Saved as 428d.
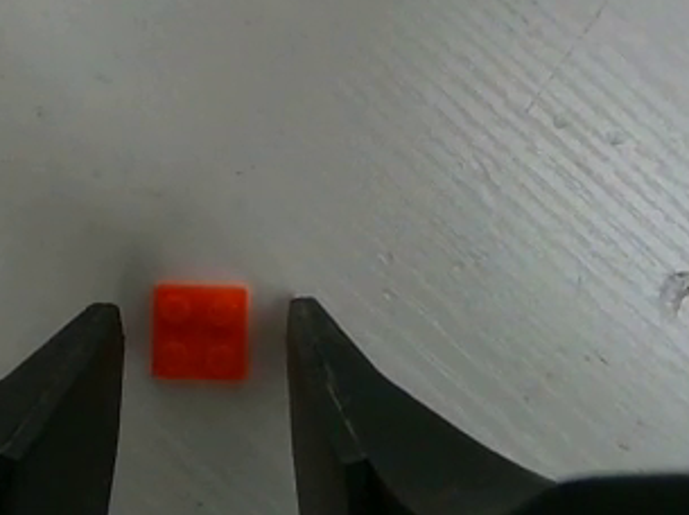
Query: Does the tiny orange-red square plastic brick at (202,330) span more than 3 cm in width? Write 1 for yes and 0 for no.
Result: 0
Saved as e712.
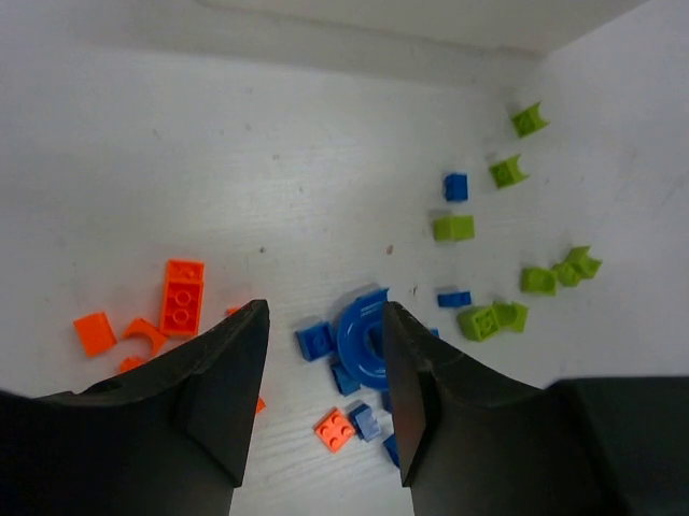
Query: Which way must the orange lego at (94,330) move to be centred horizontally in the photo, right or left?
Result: Right.
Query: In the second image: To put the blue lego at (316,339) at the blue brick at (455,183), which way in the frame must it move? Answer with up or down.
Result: Up.
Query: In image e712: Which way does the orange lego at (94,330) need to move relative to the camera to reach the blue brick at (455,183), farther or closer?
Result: Farther.
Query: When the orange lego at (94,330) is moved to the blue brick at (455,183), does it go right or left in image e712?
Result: Right.
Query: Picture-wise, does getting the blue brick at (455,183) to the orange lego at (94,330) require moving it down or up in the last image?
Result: Down.
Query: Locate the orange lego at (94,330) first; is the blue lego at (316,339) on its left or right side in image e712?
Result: Right.
